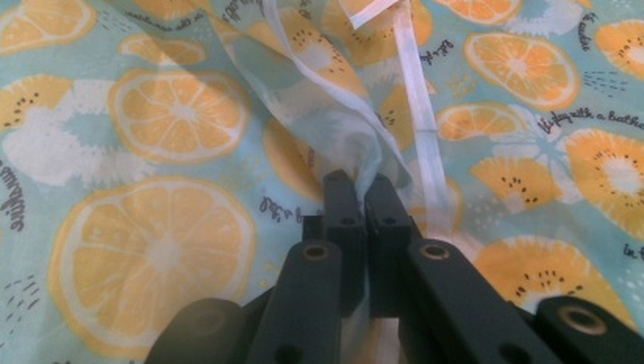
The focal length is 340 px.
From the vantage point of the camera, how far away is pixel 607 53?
158 mm

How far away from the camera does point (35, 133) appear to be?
11.8 centimetres

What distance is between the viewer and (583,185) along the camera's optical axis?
0.12 meters

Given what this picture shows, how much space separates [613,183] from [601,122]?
29 millimetres

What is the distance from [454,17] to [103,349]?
0.19 meters

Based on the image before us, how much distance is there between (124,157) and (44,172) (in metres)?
0.02

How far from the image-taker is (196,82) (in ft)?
0.39

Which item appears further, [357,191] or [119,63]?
[119,63]

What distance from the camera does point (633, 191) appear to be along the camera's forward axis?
120 millimetres

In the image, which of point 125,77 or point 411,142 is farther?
point 125,77

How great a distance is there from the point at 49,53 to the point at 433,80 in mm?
156

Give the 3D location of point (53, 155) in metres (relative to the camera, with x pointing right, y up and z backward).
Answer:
(-0.090, 0.009, -0.114)

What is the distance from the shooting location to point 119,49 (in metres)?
0.14

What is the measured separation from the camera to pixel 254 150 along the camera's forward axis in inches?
3.90

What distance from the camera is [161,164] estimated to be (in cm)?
10.5

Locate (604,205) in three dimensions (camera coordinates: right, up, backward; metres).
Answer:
(0.098, -0.008, -0.116)

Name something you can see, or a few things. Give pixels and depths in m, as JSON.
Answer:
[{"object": "white strap", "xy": [422, 125], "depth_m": 0.109}]

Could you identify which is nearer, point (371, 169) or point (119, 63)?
point (371, 169)
